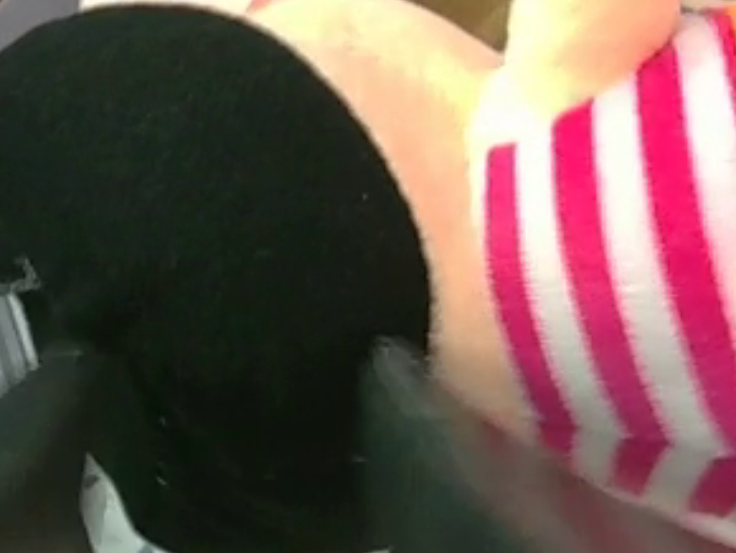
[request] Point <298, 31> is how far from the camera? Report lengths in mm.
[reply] 149 mm
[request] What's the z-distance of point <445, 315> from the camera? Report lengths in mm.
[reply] 150 mm
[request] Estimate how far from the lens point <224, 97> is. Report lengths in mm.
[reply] 141 mm
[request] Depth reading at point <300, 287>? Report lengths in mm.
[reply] 142 mm
